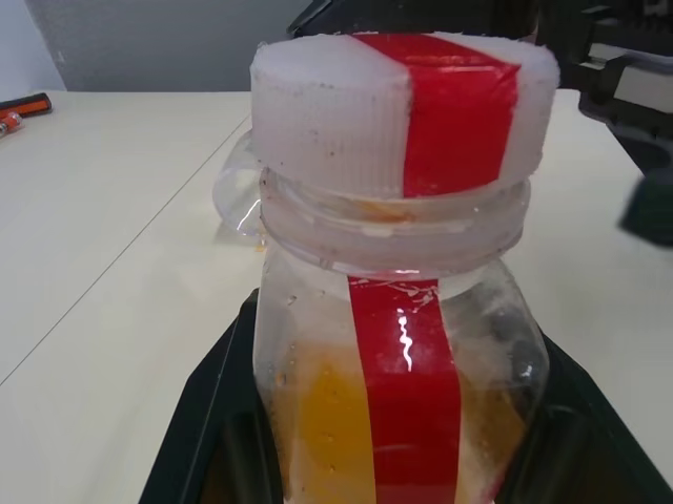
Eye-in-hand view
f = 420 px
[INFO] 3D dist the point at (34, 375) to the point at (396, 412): 0.233 m
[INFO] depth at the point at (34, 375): 0.214 m
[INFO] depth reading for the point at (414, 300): 0.061 m
